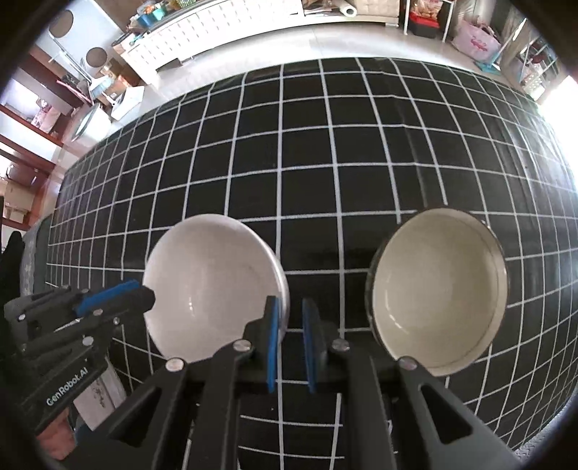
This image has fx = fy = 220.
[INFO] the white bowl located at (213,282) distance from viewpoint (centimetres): 16
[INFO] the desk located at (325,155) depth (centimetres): 19
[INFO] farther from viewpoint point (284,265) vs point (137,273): point (137,273)
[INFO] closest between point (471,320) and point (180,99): point (471,320)
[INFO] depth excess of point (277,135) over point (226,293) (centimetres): 5
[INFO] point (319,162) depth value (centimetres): 19
